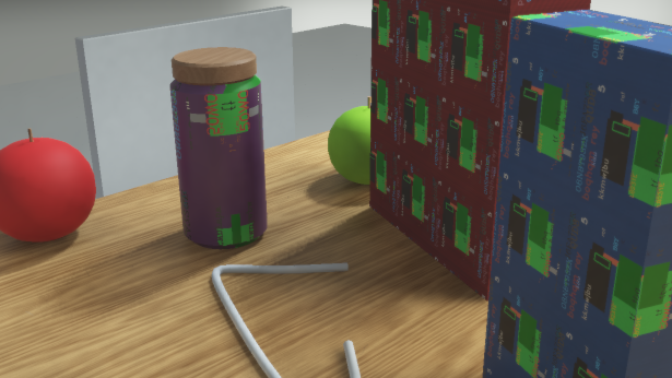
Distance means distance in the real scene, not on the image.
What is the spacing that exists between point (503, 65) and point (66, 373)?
0.301 m

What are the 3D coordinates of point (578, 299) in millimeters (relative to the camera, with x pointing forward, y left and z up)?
(314, -99, -46)

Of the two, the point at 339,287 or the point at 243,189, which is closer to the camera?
the point at 339,287

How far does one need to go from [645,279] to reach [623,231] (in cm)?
1.9

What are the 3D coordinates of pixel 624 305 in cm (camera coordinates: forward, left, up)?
(28.9, -10.9, -4.4)

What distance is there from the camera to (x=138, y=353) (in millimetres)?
432

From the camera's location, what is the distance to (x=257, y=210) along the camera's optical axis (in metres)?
0.554

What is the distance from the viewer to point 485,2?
43.6 centimetres

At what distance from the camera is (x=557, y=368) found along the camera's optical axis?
0.334 meters

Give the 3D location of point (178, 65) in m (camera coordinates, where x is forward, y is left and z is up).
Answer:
(0.509, 0.108, 0.085)

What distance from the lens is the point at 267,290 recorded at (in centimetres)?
50.0

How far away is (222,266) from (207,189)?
0.056 meters

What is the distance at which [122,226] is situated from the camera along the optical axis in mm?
594

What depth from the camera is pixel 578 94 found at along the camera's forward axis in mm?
295

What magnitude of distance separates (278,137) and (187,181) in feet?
7.994

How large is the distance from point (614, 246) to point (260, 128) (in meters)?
0.305

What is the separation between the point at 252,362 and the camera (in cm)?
42.4

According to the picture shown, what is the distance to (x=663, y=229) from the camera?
0.899 ft

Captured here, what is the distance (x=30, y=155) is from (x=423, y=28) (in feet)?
0.963
